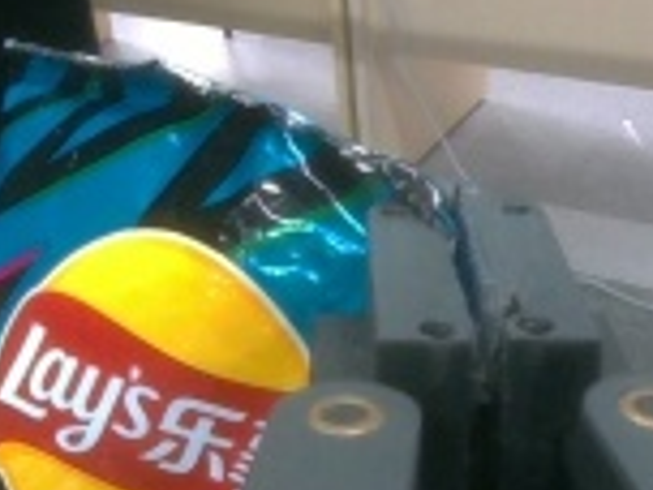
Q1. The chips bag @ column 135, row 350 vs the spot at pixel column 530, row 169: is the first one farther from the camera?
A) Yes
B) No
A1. B)

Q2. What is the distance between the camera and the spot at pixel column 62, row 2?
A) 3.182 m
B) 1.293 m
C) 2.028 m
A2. B)

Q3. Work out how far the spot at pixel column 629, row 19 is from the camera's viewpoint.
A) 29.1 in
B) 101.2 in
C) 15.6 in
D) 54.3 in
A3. D)

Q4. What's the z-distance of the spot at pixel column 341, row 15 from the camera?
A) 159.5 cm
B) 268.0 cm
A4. A)

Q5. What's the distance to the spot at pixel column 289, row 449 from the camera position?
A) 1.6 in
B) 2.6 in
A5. B)

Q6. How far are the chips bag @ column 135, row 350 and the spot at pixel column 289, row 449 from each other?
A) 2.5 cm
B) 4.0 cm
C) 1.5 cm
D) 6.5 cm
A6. D)

